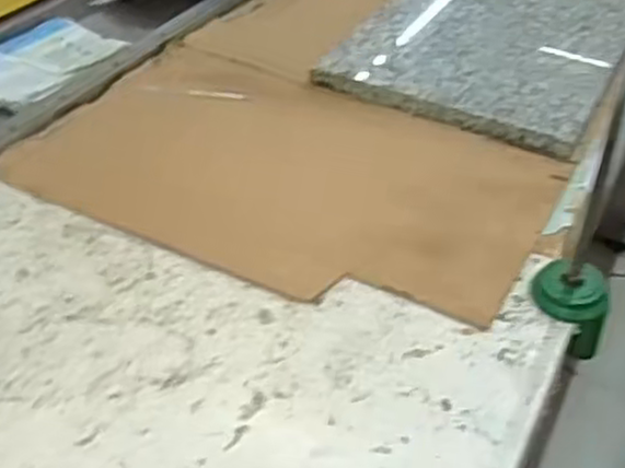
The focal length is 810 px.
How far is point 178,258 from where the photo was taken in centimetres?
68.2

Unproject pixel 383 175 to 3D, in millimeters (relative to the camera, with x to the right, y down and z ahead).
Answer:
(68, -55, 758)

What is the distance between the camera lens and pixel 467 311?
62.3 cm

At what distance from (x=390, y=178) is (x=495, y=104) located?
142 mm

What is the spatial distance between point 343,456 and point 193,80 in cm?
47.9

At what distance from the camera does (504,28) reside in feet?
3.057

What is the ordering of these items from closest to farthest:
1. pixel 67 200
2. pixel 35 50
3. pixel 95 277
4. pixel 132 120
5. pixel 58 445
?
pixel 58 445, pixel 95 277, pixel 67 200, pixel 132 120, pixel 35 50

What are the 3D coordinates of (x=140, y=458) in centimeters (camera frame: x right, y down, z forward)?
(-10.7, 14.2, 54.1)

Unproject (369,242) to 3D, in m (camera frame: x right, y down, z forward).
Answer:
(0.049, 0.006, 0.691)

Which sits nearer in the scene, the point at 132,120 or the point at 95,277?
the point at 95,277

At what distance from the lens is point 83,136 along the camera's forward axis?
2.582ft

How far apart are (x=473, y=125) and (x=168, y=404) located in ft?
1.340

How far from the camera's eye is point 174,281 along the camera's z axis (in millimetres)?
660

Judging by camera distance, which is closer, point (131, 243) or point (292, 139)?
point (131, 243)

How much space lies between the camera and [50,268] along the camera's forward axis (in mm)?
671

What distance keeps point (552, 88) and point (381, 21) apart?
231mm

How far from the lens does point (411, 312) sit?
0.626 metres

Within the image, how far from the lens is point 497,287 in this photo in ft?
2.105

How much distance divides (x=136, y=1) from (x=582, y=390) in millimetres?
980

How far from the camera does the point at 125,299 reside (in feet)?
2.125

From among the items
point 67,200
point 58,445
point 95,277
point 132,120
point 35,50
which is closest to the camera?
point 58,445

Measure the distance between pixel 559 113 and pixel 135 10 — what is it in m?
0.554

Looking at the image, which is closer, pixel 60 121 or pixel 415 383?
pixel 415 383
